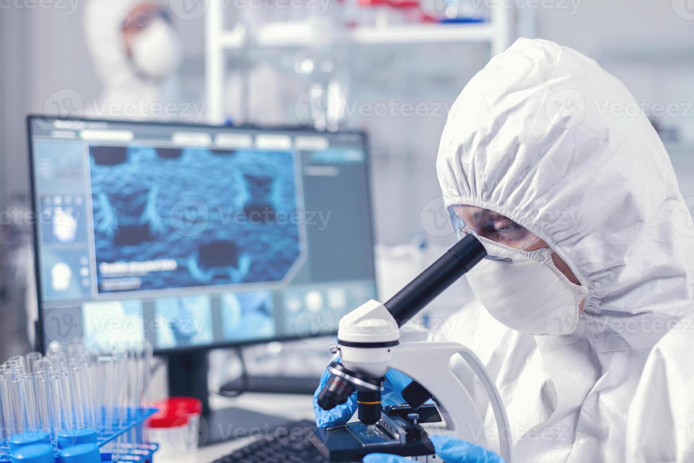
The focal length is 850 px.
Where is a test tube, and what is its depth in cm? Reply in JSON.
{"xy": [105, 390], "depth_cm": 96.5}
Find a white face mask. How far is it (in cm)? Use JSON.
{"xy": [527, 291], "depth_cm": 96.5}
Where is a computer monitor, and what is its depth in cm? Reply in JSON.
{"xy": [197, 232], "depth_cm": 122.5}
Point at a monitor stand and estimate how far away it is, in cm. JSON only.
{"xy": [211, 419], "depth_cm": 123.6}
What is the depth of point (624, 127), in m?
0.93
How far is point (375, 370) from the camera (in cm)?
81.1
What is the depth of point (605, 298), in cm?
96.4
